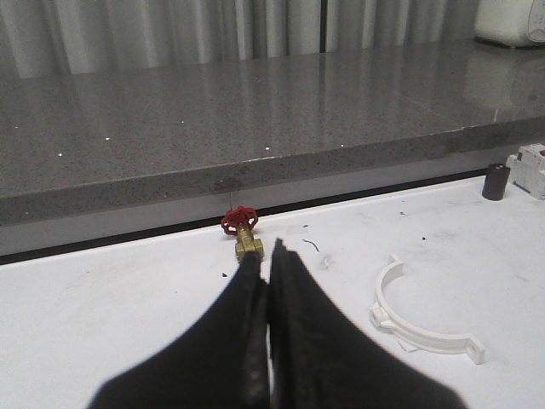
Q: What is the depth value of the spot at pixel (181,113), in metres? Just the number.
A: 0.773
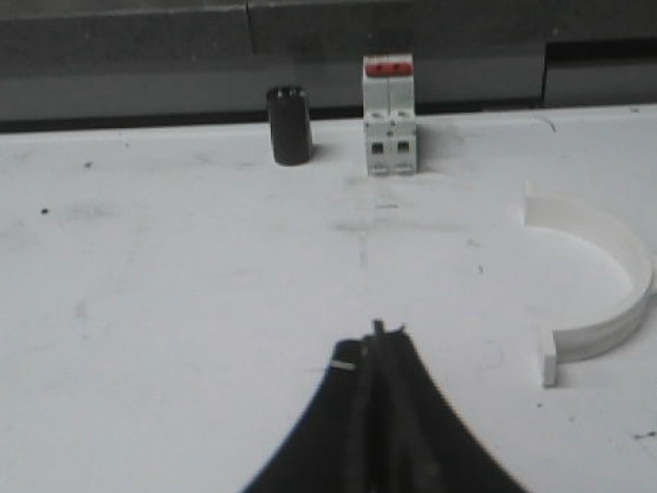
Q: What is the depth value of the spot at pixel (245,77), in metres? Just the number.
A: 0.560
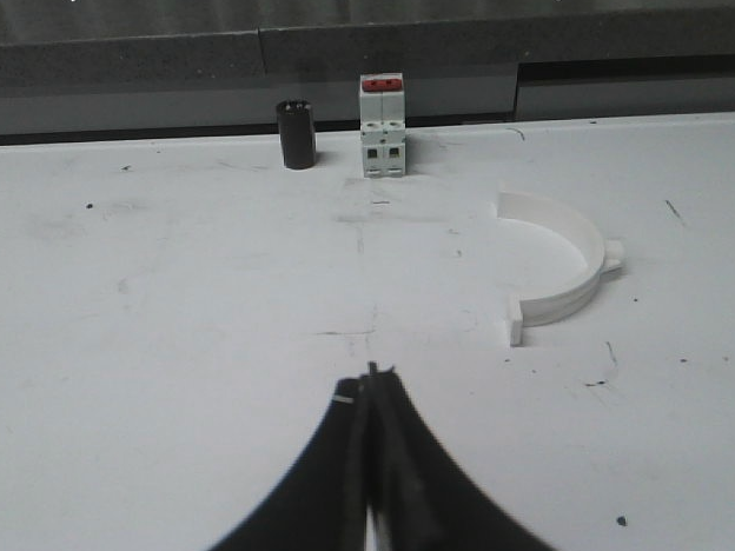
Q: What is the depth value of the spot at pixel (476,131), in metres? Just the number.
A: 0.535
